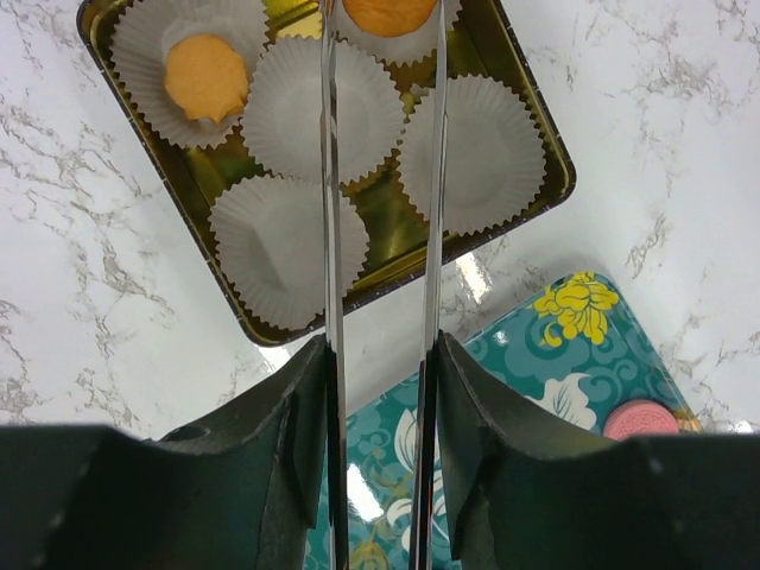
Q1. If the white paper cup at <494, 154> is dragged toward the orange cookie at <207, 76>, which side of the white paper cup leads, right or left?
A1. Left

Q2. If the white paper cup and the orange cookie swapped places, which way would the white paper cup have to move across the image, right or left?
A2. Left

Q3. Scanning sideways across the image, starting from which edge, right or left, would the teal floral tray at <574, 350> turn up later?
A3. Left

